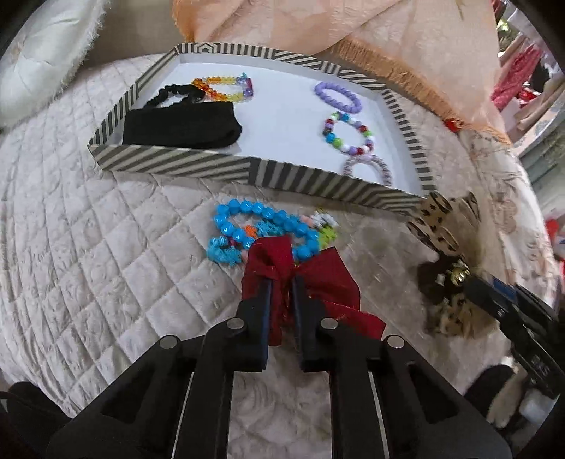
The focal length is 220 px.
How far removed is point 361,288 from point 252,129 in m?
0.175

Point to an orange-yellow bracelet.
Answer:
[226, 88]

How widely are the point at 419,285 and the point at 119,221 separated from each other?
0.267 meters

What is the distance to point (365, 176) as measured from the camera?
0.205 m

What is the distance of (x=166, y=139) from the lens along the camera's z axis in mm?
146

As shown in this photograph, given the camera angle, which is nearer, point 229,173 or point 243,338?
point 243,338

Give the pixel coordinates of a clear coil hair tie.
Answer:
(367, 166)

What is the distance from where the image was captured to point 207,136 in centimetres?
15.7

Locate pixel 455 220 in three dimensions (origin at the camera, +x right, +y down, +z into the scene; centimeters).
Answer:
(12.5, -0.8, 11.7)

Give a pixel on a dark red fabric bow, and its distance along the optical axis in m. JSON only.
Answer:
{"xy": [317, 279], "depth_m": 0.126}

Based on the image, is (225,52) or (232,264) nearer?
(232,264)

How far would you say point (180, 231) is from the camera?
0.147 metres

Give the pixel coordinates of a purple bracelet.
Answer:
[337, 95]

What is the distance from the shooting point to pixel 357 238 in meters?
0.177

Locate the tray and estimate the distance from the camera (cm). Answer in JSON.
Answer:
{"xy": [169, 162], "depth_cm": 14.4}

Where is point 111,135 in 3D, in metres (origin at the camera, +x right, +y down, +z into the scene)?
(-0.159, -0.091, 0.146)

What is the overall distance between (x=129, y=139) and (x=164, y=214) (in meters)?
0.072

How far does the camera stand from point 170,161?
0.143 meters

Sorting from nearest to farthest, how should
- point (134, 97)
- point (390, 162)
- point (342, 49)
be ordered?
1. point (134, 97)
2. point (390, 162)
3. point (342, 49)

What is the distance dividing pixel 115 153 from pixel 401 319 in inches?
10.69

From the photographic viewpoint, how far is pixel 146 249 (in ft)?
0.445

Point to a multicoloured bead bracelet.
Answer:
(348,132)

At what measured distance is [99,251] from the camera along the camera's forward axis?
0.124 metres
